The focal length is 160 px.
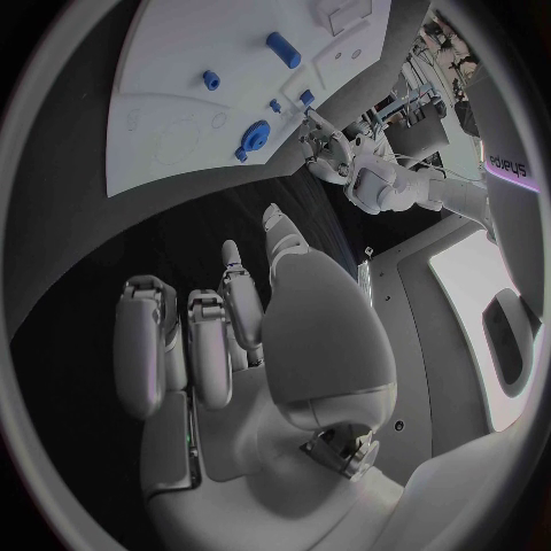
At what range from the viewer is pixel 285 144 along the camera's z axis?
1.267 feet

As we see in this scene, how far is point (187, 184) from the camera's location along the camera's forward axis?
0.796 feet

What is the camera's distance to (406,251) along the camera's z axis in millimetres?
2209

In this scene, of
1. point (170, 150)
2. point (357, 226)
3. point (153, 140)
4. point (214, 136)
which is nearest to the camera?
point (153, 140)

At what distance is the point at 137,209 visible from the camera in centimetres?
18.1

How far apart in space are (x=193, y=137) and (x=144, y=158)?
0.069 meters

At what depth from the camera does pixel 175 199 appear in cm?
24.8

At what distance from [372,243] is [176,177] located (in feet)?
11.338

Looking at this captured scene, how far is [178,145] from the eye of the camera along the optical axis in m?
0.152

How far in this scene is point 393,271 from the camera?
7.172 ft

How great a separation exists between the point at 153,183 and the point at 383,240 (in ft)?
11.672

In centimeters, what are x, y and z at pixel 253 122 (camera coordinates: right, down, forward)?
(-3.1, -21.0, 21.6)

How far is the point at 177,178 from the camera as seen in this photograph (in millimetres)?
206

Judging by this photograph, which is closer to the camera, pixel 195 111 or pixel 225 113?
pixel 195 111

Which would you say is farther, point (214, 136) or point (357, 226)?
point (357, 226)

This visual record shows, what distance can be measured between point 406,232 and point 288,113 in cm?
348.6

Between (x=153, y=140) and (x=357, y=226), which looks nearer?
(x=153, y=140)

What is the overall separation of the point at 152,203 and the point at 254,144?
198 millimetres

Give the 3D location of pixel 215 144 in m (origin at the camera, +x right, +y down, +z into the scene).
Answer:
(-0.089, -0.167, 0.204)

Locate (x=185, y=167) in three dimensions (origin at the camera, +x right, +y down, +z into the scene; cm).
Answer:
(-13.4, -13.5, 19.8)

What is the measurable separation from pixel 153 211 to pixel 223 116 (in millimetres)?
177

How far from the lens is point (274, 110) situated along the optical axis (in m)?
0.201

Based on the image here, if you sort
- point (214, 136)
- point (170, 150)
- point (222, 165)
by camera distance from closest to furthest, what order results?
point (170, 150)
point (214, 136)
point (222, 165)
